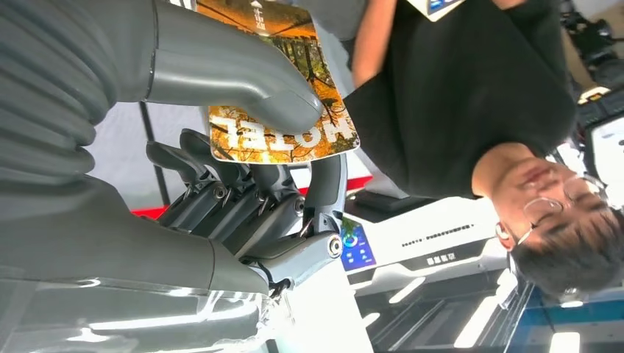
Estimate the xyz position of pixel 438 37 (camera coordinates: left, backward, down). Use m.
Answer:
(-0.263, -0.650, -0.297)

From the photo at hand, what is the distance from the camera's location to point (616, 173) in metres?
1.367

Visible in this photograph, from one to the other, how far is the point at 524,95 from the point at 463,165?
178mm

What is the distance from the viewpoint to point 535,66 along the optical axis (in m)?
0.628

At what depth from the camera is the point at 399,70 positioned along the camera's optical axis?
68.6 centimetres

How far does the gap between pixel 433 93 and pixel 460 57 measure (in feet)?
0.284

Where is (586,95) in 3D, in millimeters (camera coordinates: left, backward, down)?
(-1283, -1458, -398)

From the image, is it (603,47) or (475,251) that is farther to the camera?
(475,251)

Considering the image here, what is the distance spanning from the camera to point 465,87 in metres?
0.647

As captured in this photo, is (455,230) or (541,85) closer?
(541,85)

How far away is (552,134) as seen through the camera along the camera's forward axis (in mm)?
621

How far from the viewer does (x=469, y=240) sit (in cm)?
505.4

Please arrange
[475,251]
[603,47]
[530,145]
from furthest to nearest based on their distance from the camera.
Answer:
[475,251] > [603,47] > [530,145]

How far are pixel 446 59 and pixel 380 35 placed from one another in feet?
0.483

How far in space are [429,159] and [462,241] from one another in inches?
197.75

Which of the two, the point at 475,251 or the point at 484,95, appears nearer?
the point at 484,95

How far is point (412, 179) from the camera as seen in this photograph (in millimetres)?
718

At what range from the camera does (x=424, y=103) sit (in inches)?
26.61

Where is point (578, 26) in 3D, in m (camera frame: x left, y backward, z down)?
(-1.225, -1.437, -0.705)

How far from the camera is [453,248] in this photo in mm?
5134

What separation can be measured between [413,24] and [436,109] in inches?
7.19

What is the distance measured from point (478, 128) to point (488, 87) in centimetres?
8.3

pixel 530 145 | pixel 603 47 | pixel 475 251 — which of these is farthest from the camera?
pixel 475 251
